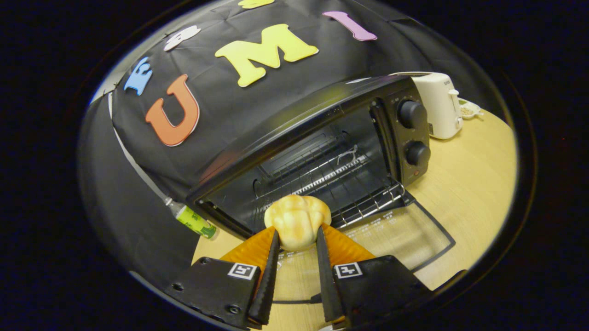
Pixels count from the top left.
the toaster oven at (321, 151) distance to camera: 380 millimeters.
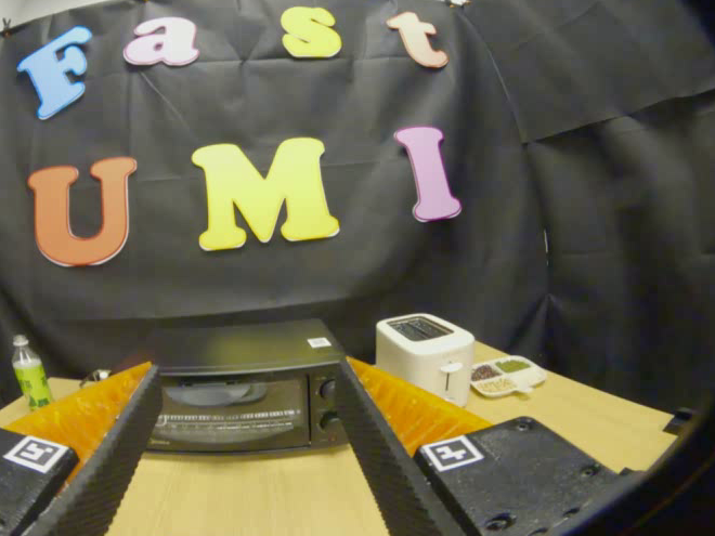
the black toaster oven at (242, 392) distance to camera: 394 millimeters.
